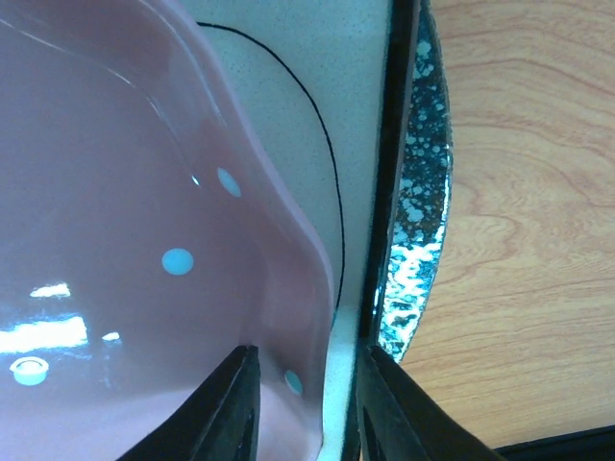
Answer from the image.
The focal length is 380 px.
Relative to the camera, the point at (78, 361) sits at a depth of 10 cm.
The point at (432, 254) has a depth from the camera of 12 cm.
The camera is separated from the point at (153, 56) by 7 cm.
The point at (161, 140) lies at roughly 8 cm from the camera.
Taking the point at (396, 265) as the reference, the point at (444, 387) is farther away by 6 cm.
